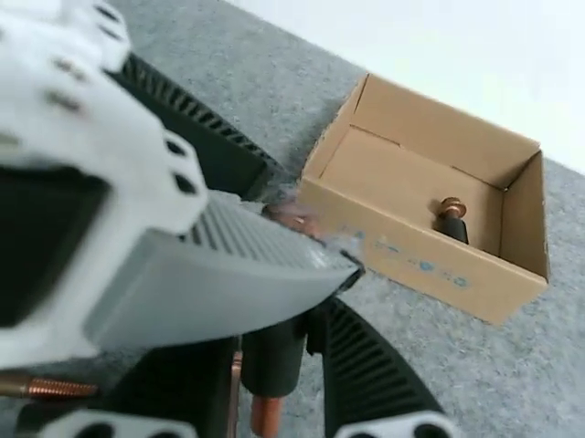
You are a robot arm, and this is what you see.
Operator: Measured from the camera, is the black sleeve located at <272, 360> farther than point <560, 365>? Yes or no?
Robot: No.
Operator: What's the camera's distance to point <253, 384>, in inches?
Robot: I'd say 4.7 inches.
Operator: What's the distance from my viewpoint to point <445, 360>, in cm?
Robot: Estimated at 23.7 centimeters.
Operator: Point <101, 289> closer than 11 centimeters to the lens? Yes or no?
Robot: Yes.
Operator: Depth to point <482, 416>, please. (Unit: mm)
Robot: It's roughly 219 millimeters from the lens.
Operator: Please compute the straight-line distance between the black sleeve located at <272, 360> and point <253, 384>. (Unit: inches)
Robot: Best guess: 0.4 inches.
